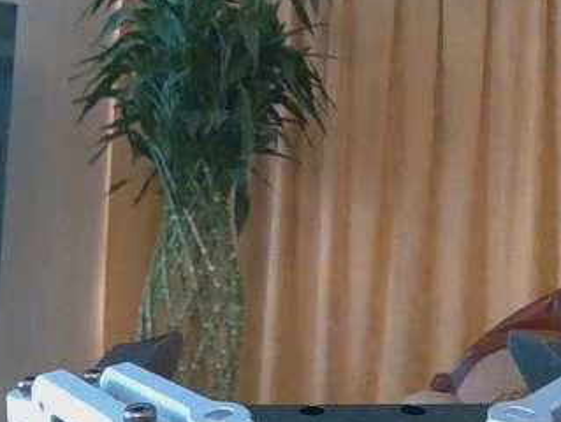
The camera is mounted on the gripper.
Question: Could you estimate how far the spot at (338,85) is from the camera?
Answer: 2544 millimeters.

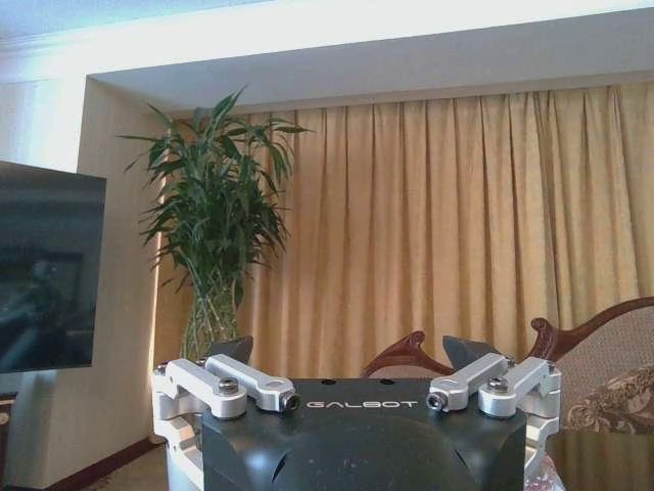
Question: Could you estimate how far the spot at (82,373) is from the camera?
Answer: 2174 millimeters.

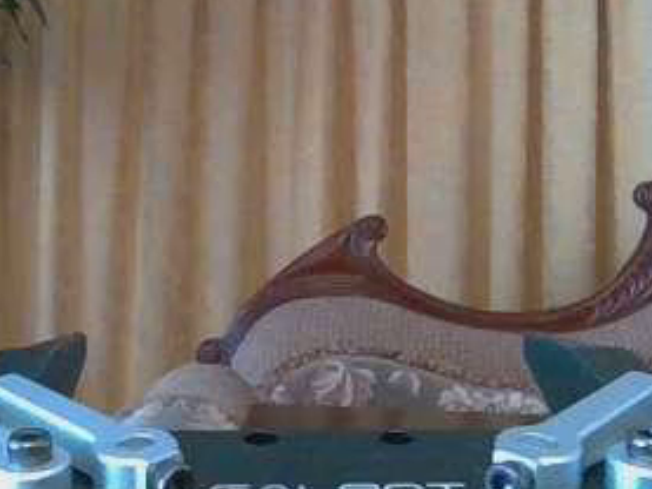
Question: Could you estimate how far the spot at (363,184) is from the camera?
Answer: 2397 millimeters.

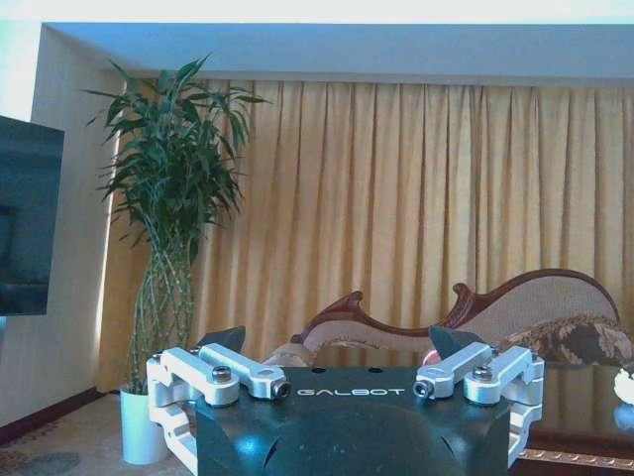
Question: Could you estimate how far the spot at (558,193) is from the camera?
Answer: 2614 millimeters.

